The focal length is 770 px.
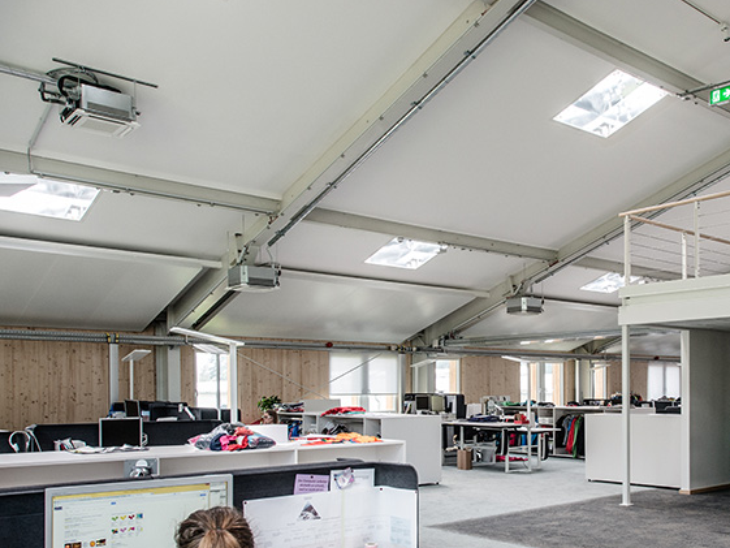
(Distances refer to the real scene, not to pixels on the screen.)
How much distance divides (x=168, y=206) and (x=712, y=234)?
902 cm

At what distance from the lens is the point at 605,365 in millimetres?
20543

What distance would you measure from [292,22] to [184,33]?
2.88ft

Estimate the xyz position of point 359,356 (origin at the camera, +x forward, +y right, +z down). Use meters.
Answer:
(16.18, -0.04, 1.70)

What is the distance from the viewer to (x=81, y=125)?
730 centimetres

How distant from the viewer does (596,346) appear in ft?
64.6

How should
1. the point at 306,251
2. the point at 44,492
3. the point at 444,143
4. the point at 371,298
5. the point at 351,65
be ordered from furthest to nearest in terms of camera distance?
the point at 371,298, the point at 306,251, the point at 444,143, the point at 351,65, the point at 44,492

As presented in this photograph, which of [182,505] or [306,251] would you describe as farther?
[306,251]

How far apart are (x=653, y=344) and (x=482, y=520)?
1412 centimetres

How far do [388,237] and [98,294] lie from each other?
4.29m

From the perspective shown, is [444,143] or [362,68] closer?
[362,68]

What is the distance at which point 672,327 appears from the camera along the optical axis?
9.22 metres

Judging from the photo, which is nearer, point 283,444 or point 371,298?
point 283,444

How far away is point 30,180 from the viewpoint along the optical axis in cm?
235

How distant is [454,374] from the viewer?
1765 centimetres

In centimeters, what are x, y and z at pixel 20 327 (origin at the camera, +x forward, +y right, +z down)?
(1275, -500, 82)

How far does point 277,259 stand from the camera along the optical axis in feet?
38.0

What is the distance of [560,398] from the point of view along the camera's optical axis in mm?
19761

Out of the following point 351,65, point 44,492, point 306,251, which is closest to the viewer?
point 44,492

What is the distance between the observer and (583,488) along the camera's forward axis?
10024mm

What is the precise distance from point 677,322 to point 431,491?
398 centimetres

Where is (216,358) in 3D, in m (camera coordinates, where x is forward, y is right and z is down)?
(14.72, -2.58, 1.55)

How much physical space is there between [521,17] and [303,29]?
6.52ft
